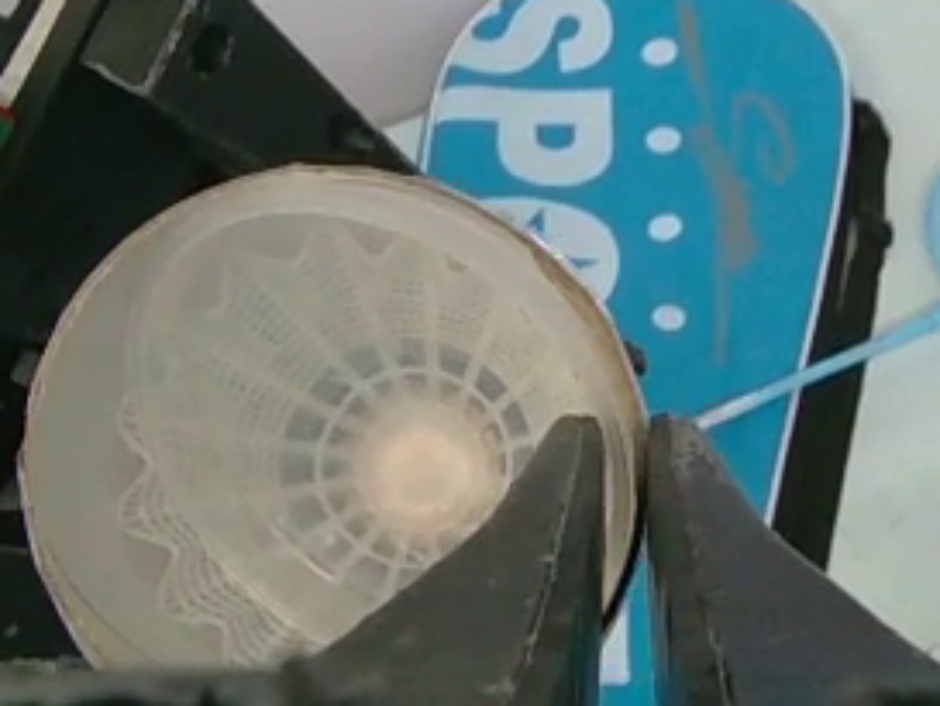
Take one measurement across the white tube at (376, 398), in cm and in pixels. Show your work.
Actual size ≈ 6.6 cm
Opposite edges: (20, 455), (628, 358)
Size in the image = √((628 - 20)² + (455 - 358)²) = 616 px
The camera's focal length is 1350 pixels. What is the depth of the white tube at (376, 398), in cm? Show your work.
Distance = focal length · actual size / size in the image = 1350 · 6.6 / 616 = 14.5 cm
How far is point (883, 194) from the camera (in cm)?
72.8
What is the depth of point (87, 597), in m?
0.143
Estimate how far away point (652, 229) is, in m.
0.710
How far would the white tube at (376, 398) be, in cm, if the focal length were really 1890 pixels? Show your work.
Distance = focal length · actual size / size in the image = 1890 · 6.6 / 616 = 20.2 cm
